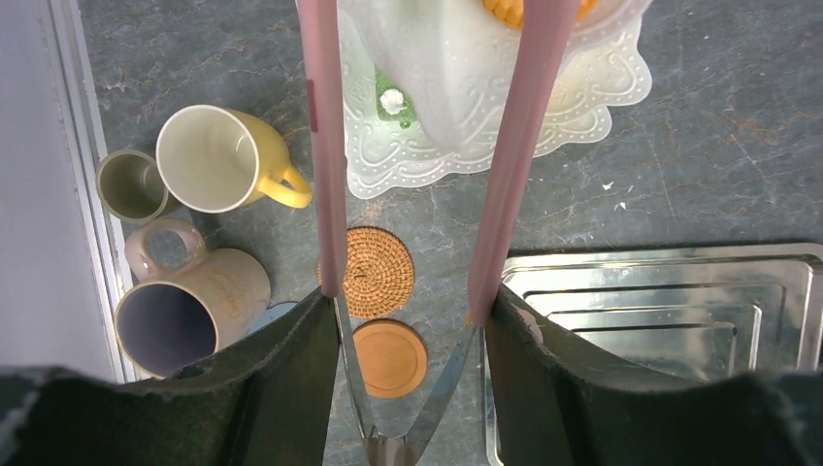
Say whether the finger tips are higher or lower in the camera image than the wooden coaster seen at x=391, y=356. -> Higher.
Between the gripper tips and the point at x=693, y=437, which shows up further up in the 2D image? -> The gripper tips.
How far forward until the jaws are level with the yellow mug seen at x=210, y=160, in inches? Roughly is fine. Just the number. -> 8
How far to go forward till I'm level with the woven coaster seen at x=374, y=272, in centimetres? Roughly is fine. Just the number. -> 16
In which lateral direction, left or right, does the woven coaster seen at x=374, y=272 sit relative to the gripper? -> left
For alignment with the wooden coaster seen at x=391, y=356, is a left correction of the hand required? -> Yep.
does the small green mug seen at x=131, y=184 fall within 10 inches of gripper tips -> Nope.
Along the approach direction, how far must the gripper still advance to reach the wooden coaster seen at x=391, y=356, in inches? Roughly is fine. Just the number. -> 4
